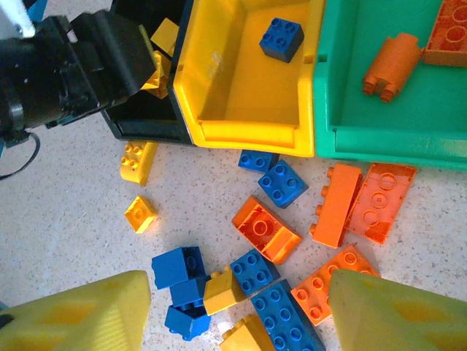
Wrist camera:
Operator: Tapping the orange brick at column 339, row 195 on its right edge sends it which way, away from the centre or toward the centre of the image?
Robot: toward the centre
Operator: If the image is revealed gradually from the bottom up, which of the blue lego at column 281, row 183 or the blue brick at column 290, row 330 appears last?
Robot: the blue lego
